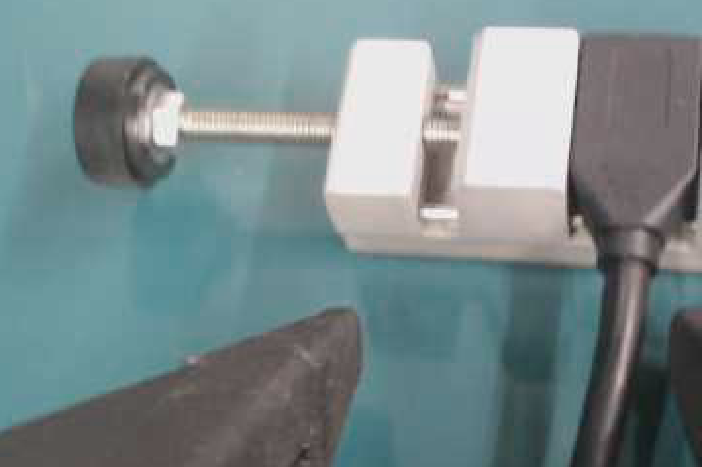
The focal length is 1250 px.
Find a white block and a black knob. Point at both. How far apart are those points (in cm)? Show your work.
White block: at (389, 91), depth ≈ 15.6 cm
Black knob: at (122, 87), depth ≈ 15.6 cm
Offset in the image plane ≈ 3.3 cm
Depth offset = 15.6 − 15.6 = 0.0 cm
Straight-line distance = √(offset in the image plane² + depth offset²) = √(3.3² + 0.0²) = 3.3 cm
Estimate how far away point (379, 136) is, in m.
0.153
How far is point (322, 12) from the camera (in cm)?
18.9
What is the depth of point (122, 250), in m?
0.171
